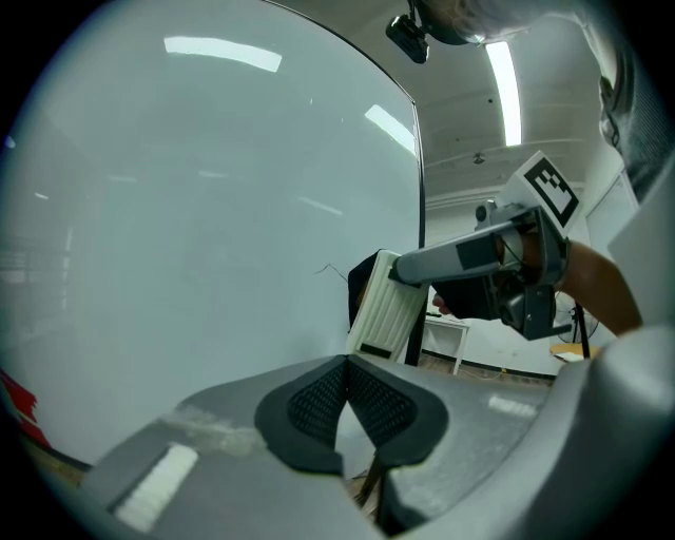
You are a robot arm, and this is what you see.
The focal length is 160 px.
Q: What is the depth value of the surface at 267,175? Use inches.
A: 5.3
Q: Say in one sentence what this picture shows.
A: It is a fisheye view from a gripper in front of a big whiteboard, with a person using another handheld device on the right.
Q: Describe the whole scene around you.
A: A large, glossy whiteboard fills the left and middle of the view, reflecting the ceiling lights. On the right, a person's arm holds a grey handheld device with a black-and-white square marker, near a pale ribbed object at the board's edge. Your own gripper with black textured fingers is at the bottom, and a room with a white table is in the background.
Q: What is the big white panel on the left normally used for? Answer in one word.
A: Writing
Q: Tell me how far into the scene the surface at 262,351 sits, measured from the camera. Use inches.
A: 5.3
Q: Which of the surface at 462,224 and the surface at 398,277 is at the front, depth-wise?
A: surface at 398,277
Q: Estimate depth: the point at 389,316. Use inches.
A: 5.2
